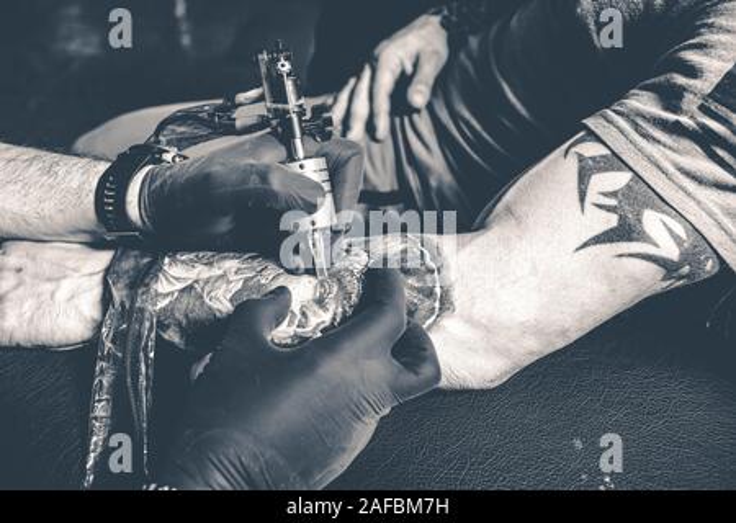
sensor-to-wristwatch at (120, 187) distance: 476 millimeters
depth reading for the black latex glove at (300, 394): 402 millimeters
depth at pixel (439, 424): 463 millimeters
